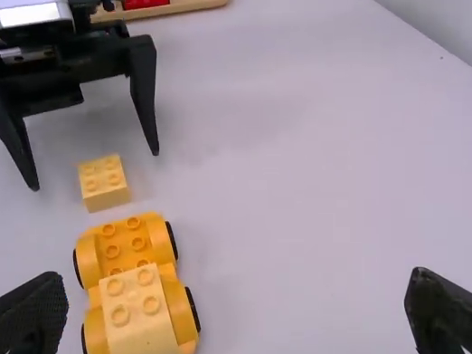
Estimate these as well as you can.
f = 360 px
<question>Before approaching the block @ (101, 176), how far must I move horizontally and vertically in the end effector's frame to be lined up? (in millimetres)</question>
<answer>In the gripper's own frame, pointing the fingers straight at the block @ (101, 176) calls for a shift of 99 millimetres to the left and 53 millimetres down.</answer>
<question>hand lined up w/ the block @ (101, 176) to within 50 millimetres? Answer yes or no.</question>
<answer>no</answer>
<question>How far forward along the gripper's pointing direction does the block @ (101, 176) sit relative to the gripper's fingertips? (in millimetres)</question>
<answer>The along-axis distance from the fingertips to the block @ (101, 176) works out to 161 millimetres.</answer>
